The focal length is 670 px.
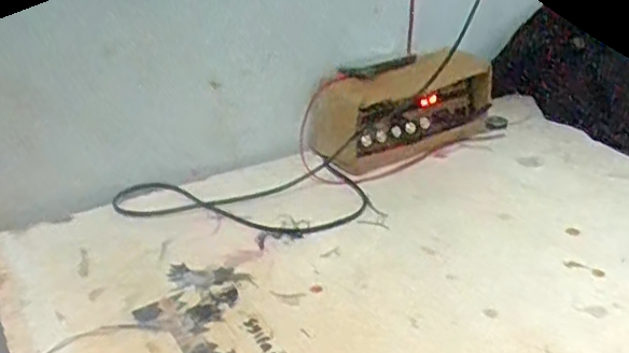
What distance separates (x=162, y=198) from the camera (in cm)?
60.3

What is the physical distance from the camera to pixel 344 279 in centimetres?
50.8

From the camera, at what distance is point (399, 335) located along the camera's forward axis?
0.455 meters

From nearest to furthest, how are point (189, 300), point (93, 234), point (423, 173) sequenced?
1. point (189, 300)
2. point (93, 234)
3. point (423, 173)

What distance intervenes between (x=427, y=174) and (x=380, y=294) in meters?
0.186

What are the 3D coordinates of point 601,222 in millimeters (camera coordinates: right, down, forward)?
(237, 38, 556)

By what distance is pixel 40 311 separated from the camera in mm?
500

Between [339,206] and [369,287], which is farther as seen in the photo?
[339,206]

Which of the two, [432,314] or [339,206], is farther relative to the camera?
[339,206]

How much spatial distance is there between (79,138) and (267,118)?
18.2 centimetres

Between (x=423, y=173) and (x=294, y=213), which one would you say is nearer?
(x=294, y=213)

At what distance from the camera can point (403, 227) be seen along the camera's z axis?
1.863ft

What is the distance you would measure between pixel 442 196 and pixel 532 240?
97mm

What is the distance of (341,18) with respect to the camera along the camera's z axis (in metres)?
0.678

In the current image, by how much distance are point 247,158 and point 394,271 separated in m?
0.237

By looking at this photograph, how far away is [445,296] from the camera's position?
488 mm

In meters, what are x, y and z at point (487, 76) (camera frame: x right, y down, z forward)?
(0.181, -0.104, 0.703)

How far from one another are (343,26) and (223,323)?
1.134 feet

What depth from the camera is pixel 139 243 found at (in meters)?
0.558

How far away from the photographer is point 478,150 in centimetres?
68.2

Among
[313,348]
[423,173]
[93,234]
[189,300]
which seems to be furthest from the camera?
[423,173]

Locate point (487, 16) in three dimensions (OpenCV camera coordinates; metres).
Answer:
(0.178, -0.164, 0.691)

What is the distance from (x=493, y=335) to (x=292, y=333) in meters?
0.135
